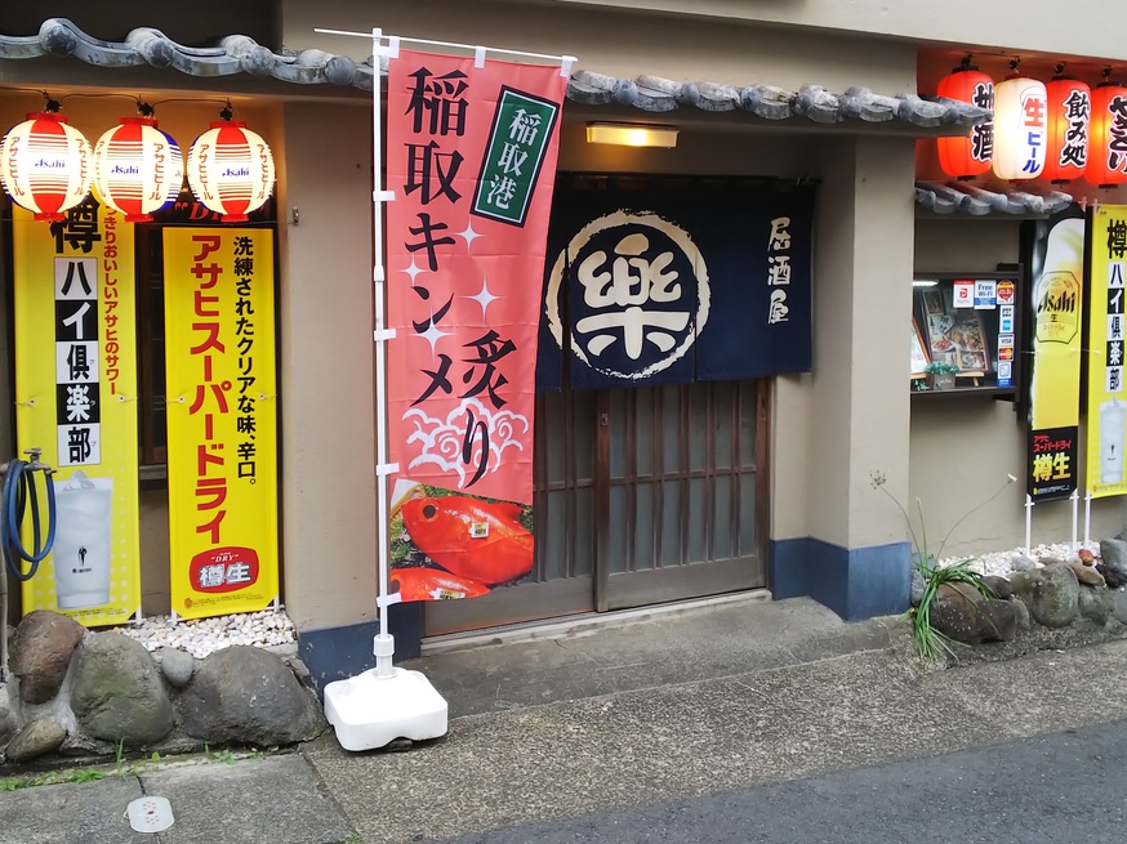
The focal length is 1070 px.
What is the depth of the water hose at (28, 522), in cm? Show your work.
Edges: (29, 450), (29, 579)
Actual size ≈ 38.8 cm
Size in the image = 579 − 450 = 129 px
Distance from the camera = focal length × actual size ÷ size in the image = 1070 × 38.8 ÷ 129 = 321.8 cm
